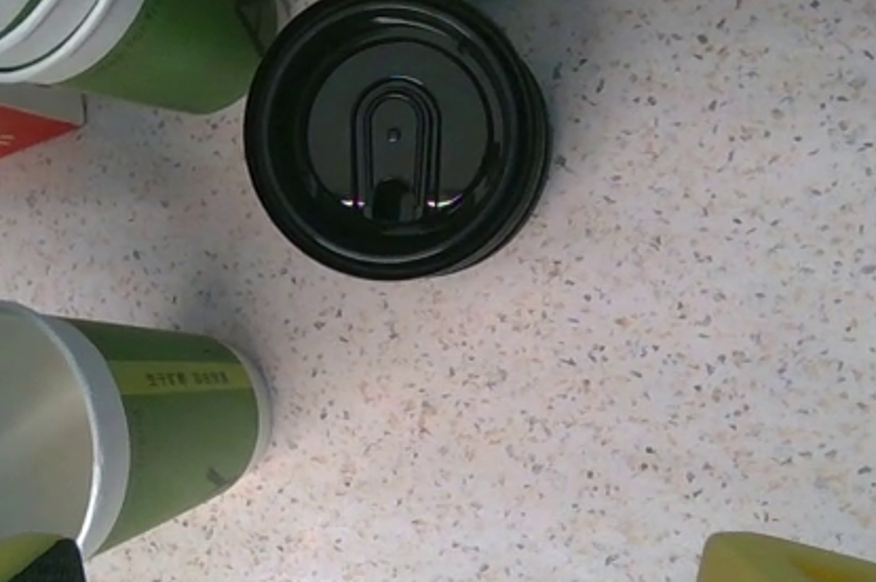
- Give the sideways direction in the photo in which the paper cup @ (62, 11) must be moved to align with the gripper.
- right
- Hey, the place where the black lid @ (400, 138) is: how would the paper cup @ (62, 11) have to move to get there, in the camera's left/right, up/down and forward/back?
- 3.7 in to the right, 1.2 in down and 1.4 in forward
